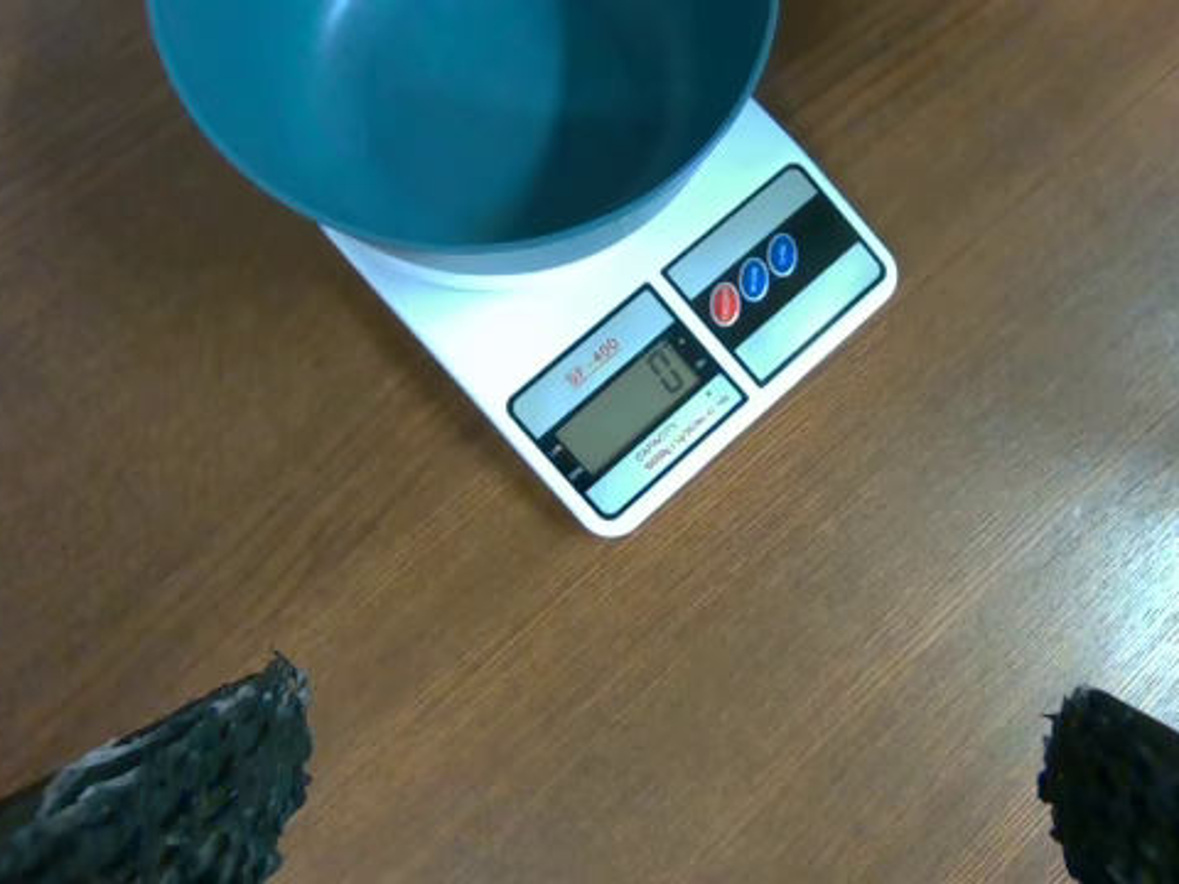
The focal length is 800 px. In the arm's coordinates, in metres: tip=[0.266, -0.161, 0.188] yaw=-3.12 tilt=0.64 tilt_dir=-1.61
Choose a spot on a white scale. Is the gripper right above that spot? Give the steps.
White scale: at (627, 352)
Going straight down, the gripper lands at: (662, 634)
Error right in the image ~ -0.016 m
Error up in the image ~ 0.099 m
Image right, in the arm's axes = (cos(yaw), sin(yaw)) = (cos(-3.12), sin(-3.12)) = (-1.000, -0.022)
Image up, in the arm's axes = (-sin(yaw), cos(yaw)) = (0.022, -1.000)
Move = error right * image right + error up * image up = -0.016 * (-1.000, -0.022) + 0.099 * (0.022, -1.000) = (0.018, -0.099) m
Target = tip + move = (0.266, -0.161) + (0.018, -0.099) = (0.284, -0.260) m
Length of the move = sqrt(0.018**2 + (-0.099)**2) = 0.101 m
Lined up (within 0.02 m)? 0.101 >= 0.02, so no
